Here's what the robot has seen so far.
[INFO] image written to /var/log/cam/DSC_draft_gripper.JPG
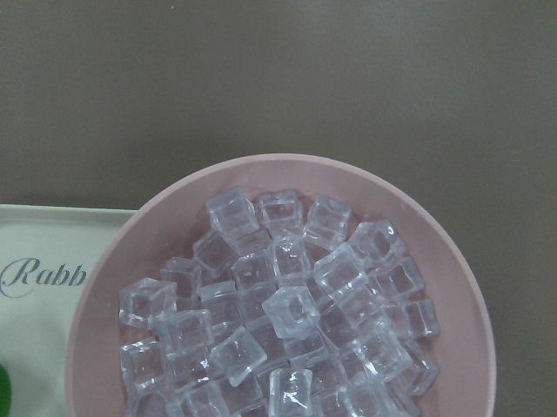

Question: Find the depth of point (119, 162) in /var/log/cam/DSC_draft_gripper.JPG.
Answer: 11.7 in

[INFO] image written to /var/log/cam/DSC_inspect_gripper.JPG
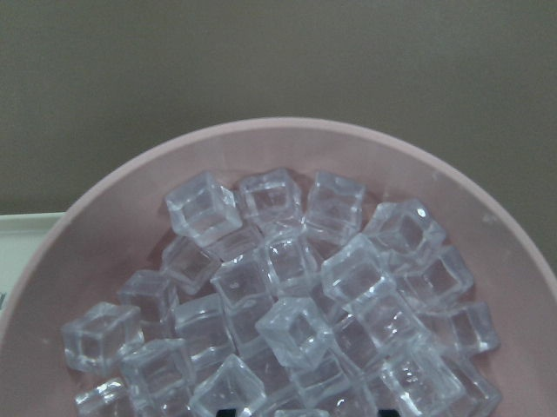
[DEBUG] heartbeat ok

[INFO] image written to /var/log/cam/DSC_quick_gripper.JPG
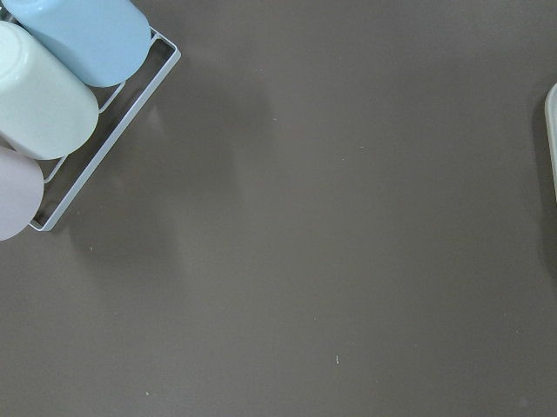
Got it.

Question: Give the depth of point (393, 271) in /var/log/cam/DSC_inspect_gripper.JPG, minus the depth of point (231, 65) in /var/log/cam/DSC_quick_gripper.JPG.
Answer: -9.1 in

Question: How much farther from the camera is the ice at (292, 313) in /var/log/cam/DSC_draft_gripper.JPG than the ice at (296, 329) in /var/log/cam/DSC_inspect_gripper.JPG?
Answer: 2.3 in

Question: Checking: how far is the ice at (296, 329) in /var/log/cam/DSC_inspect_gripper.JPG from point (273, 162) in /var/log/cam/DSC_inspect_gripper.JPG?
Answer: 2.8 in

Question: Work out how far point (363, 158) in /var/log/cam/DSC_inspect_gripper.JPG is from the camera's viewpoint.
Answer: 6.0 in

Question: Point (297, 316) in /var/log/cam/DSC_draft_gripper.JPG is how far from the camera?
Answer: 9.0 in

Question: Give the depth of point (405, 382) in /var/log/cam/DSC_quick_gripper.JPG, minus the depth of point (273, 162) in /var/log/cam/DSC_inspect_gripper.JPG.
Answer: 8.4 in

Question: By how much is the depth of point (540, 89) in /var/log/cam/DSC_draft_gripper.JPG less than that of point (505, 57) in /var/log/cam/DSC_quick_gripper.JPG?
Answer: 2.7 in

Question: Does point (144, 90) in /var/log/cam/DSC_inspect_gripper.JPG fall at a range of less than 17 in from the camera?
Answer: yes

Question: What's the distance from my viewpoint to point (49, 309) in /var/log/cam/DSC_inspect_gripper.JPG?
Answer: 5.8 in

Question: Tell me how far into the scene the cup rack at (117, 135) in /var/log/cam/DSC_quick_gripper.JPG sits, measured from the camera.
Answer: 15.7 in

